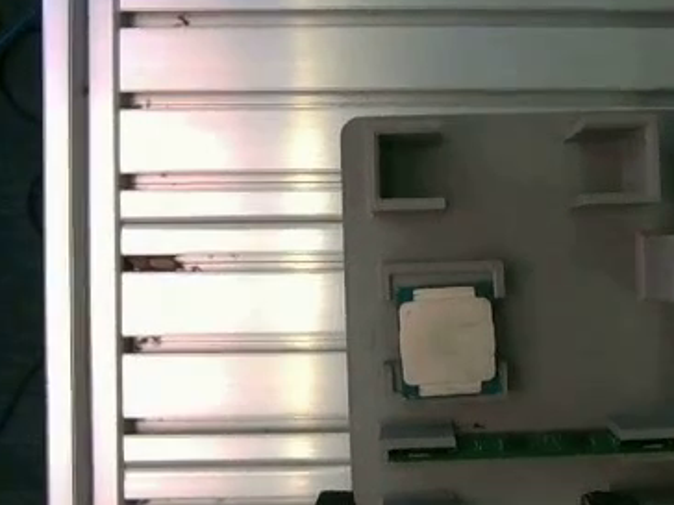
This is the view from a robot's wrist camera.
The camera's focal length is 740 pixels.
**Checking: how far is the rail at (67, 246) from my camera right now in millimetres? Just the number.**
371

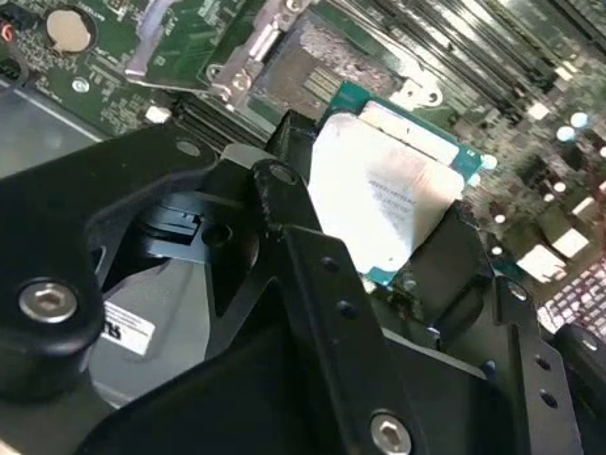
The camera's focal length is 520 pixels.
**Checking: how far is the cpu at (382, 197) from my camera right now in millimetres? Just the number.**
146

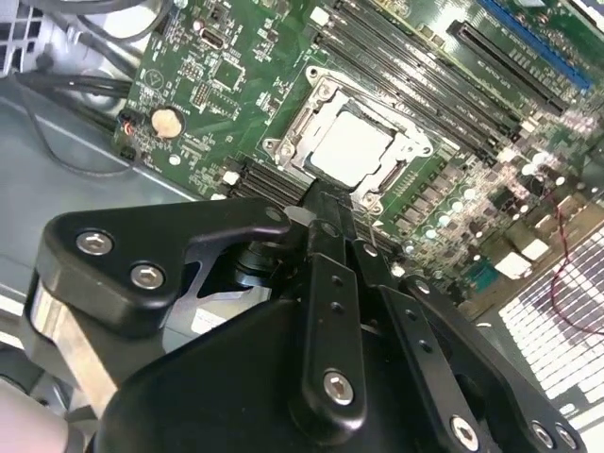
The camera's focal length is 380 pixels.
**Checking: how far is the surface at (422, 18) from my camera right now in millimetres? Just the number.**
222

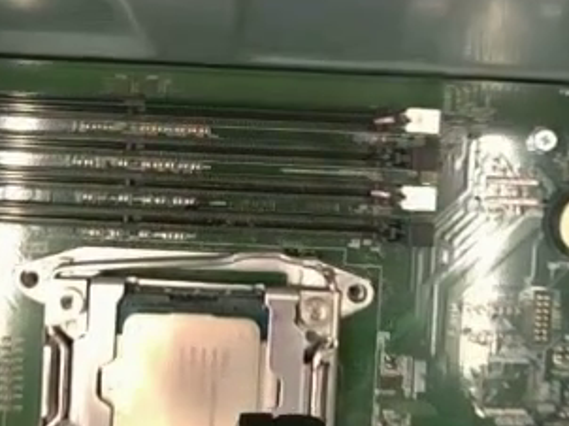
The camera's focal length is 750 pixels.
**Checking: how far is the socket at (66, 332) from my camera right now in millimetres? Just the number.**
215

